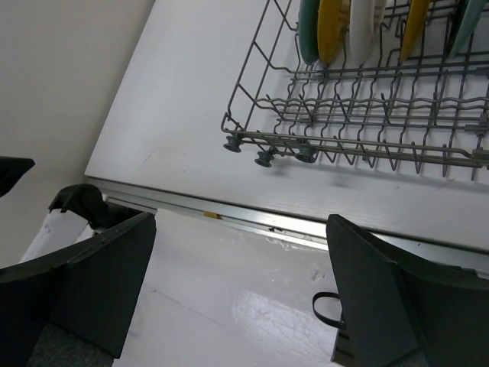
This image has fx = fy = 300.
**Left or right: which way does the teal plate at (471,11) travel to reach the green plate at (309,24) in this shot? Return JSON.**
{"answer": "left"}

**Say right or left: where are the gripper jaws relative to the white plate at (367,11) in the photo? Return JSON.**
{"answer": "left"}

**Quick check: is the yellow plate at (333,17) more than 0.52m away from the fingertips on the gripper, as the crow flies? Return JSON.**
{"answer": false}

